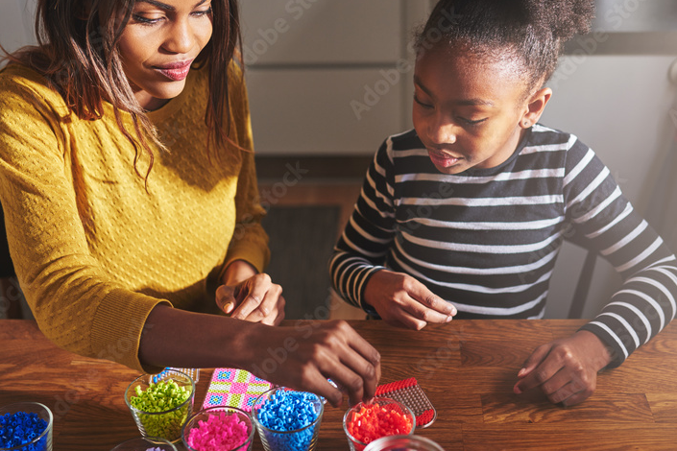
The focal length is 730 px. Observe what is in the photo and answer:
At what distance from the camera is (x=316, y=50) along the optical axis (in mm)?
2872

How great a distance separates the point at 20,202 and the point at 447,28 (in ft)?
2.18

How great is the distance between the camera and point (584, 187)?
121 centimetres

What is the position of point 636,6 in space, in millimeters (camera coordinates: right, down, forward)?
(718, -530, 1749)

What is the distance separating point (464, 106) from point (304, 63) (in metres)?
1.94

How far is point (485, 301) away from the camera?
130 centimetres

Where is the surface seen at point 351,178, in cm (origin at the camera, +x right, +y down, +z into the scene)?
(6, -21, 321)

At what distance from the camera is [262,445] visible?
35.5 inches

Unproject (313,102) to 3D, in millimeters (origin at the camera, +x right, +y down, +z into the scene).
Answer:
(-103, -507, 2988)

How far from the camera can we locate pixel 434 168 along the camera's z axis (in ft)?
4.17

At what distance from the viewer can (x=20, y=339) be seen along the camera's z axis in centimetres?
111

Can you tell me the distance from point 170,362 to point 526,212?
0.66m

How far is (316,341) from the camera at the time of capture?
0.85m

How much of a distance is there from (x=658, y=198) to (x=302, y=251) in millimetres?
1304

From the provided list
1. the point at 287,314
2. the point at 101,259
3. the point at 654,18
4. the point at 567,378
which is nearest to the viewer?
the point at 567,378

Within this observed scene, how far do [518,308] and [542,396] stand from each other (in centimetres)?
34

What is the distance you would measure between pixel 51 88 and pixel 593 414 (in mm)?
902

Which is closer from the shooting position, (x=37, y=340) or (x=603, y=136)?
(x=37, y=340)

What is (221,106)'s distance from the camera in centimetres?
128

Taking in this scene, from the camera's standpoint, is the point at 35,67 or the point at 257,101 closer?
the point at 35,67

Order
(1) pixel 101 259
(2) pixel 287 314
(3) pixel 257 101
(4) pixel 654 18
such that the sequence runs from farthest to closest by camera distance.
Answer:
(3) pixel 257 101 → (2) pixel 287 314 → (4) pixel 654 18 → (1) pixel 101 259

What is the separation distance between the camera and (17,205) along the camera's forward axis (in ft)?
3.41

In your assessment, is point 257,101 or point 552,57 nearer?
point 552,57
